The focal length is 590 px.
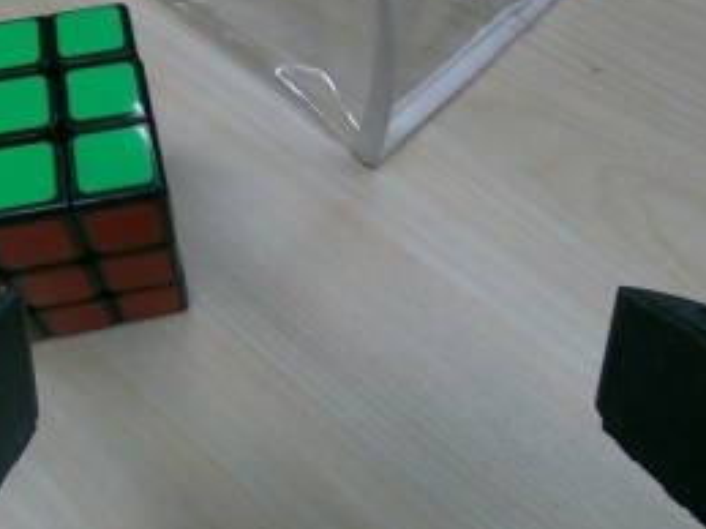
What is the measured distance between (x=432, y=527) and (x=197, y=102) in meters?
0.14

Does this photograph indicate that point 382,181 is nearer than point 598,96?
Yes

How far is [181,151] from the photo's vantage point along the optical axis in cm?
18.4

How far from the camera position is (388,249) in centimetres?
17.8

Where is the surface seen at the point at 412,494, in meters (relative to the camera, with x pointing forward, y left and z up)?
(0.146, -0.014, -0.055)

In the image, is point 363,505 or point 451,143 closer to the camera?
point 363,505

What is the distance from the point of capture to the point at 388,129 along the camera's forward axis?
0.20 m

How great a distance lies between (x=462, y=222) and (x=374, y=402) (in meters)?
0.06

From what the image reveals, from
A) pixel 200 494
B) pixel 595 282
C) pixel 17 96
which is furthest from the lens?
pixel 595 282

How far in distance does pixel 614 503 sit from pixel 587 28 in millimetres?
173

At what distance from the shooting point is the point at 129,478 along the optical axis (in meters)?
0.14

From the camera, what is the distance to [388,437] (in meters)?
0.15

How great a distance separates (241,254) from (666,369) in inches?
4.52

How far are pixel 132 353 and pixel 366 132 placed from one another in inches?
4.05

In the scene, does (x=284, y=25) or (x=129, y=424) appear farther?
(x=284, y=25)

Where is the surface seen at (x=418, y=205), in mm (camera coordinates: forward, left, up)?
(187, -19, 18)

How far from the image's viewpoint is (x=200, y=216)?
173mm

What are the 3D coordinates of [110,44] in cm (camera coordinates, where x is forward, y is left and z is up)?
(12.5, 5.4, 4.9)

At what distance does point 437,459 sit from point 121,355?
0.278 ft

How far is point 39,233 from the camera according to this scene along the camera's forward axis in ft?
0.35

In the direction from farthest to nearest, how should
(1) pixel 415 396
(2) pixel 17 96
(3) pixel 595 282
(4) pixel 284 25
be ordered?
(4) pixel 284 25 → (3) pixel 595 282 → (1) pixel 415 396 → (2) pixel 17 96

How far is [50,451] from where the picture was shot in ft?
0.44

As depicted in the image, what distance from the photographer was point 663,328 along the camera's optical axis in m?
0.08
